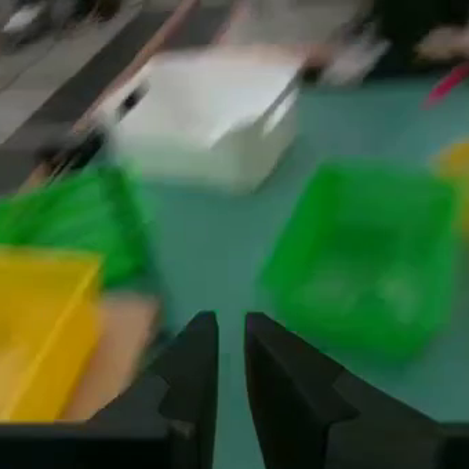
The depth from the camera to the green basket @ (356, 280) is 34.5 cm.
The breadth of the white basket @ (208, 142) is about 21.6 cm.
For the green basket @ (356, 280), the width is 11.4 cm.
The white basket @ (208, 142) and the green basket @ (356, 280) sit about 18.5 cm from each other.
